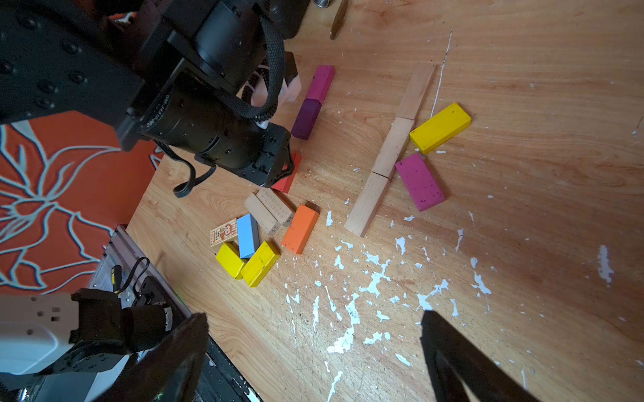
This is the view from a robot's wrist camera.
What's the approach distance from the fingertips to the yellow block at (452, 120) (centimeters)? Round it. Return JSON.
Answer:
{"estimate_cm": 21}
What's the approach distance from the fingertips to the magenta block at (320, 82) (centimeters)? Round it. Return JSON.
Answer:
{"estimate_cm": 35}
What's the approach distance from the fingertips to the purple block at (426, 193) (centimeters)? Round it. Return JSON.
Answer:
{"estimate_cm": 17}
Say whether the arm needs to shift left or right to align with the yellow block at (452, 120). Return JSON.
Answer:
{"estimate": "right"}
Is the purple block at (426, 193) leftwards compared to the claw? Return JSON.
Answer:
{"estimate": false}
